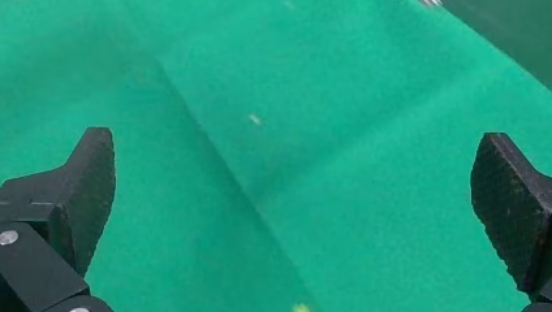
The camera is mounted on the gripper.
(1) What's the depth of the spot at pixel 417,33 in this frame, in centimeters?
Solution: Roughly 61.3 centimeters.
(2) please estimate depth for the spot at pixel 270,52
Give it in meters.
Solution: Roughly 0.652 meters.
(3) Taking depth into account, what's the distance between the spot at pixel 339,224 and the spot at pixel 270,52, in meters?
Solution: Roughly 0.225 meters.
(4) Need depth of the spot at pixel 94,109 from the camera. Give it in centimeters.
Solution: Roughly 67.9 centimeters.
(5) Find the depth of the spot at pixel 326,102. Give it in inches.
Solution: Roughly 23.7 inches.
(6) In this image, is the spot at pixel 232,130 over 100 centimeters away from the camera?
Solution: No.
